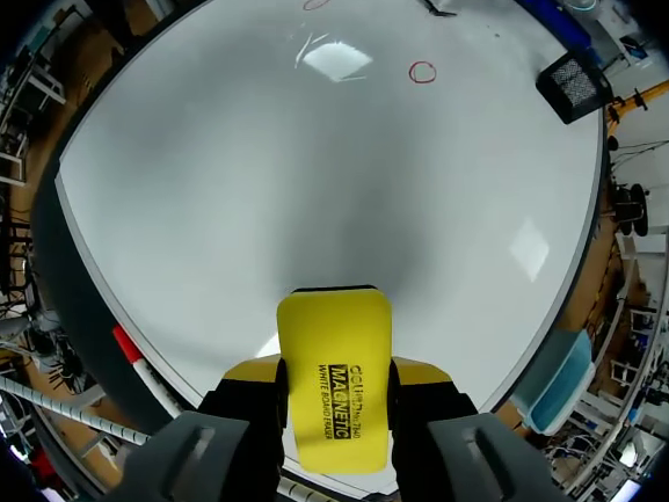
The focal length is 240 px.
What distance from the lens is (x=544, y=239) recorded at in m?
0.17

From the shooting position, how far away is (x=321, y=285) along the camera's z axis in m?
0.16

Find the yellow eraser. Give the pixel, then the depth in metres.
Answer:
[334,376], 0.087 metres

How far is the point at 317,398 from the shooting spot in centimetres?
8.7

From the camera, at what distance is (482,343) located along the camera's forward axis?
0.17m

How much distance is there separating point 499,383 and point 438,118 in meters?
0.25

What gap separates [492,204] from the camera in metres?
0.17

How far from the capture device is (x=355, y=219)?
165mm

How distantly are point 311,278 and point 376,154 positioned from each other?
10.0cm

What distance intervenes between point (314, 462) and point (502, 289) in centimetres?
18.8

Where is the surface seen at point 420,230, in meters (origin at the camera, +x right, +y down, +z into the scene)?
(0.061, -0.015, 0.167)

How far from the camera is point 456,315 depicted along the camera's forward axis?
0.17 m

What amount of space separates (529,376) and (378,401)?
8.98 inches

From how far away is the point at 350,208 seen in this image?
166mm

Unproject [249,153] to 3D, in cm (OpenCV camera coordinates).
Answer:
(-6.3, -7.2, 16.4)
